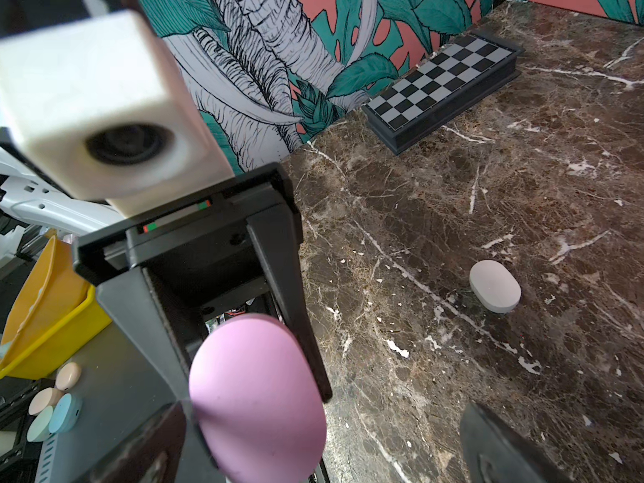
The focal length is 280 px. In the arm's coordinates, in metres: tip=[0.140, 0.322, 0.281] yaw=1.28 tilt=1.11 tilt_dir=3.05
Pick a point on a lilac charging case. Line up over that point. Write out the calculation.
Lilac charging case: at (255, 396)
Spot straight below the gripper: (319, 420)
Gap right in the image ≈ -0.018 m
Gap up in the image ≈ 0.006 m
Image right, in the arm's axes = (cos(yaw), sin(yaw)) = (cos(1.28), sin(1.28)) = (0.287, 0.958)
Image up, in the arm's axes = (-sin(yaw), cos(yaw)) = (-0.958, 0.287)
Move = gap right · image right + gap up · image up = -0.018 · (0.287, 0.958) + 0.006 · (-0.958, 0.287) = (-0.011, -0.016) m
Goal = tip + move = (0.140, 0.322) + (-0.011, -0.016) = (0.129, 0.306) m
Distance to move = √((-0.011)² + (-0.016)²) = 0.019 m
Lined up already (within 0.02 m)? 0.019 < 0.02, so yes
